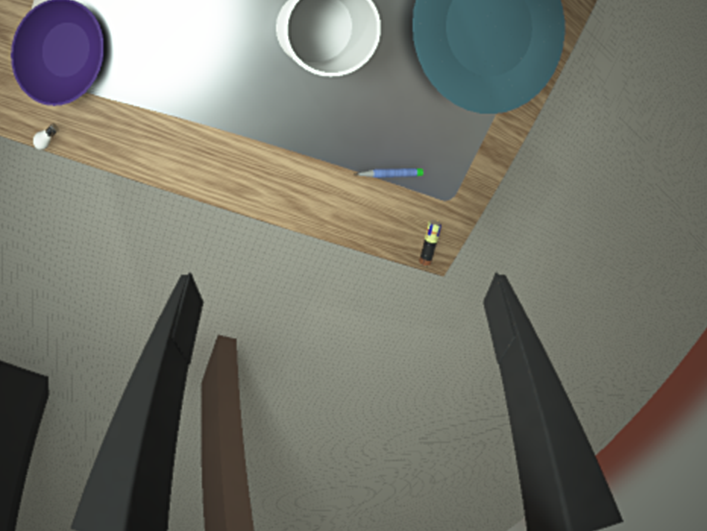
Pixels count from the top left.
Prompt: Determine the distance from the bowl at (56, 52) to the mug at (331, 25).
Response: 0.310 metres

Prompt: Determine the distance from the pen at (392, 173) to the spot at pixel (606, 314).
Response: 2.440 metres

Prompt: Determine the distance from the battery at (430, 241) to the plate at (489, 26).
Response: 0.299 metres

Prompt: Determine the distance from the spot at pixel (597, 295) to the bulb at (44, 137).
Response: 2.567 metres

